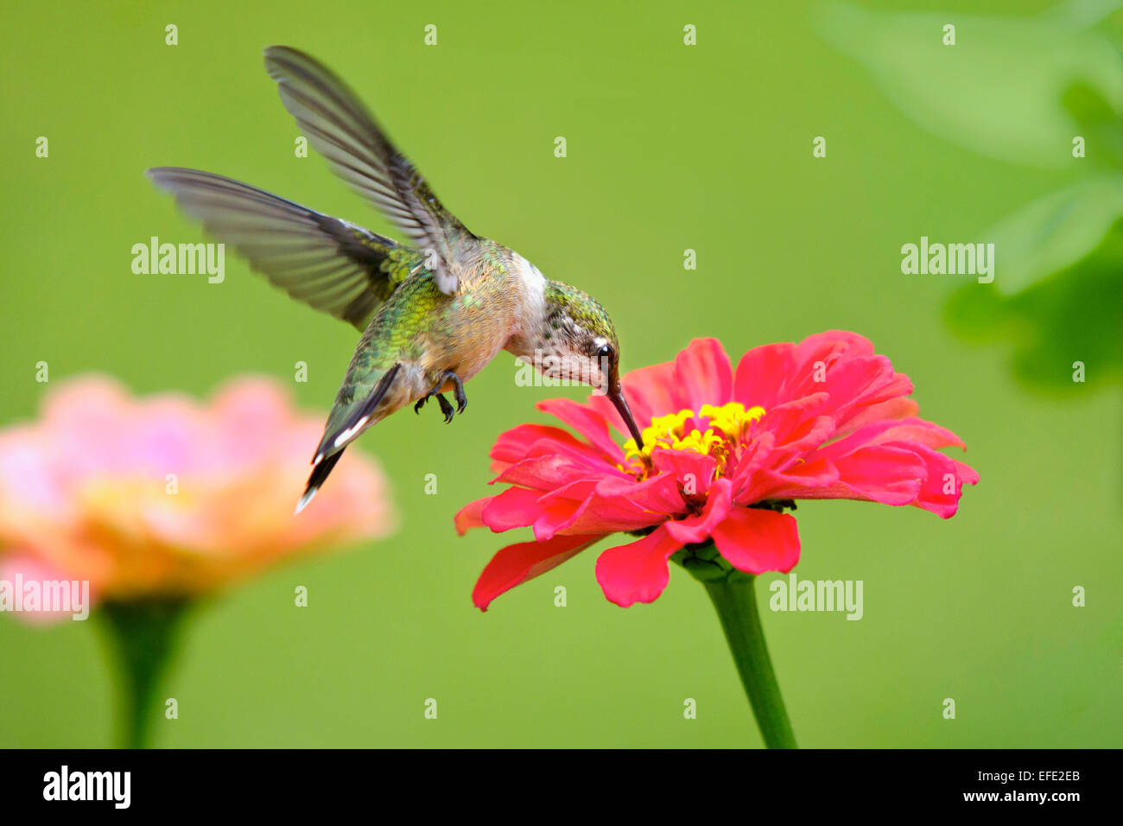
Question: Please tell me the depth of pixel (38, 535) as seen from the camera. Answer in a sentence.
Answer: The camera is 12.8 inches from pixel (38, 535).

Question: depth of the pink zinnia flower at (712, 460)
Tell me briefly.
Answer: Around 10.0 inches.

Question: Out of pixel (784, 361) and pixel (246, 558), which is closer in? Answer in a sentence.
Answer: The nearer one is pixel (784, 361).

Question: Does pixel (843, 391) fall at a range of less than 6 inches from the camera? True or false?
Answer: false

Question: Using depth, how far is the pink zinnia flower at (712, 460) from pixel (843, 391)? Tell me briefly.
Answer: approx 1.0 inches

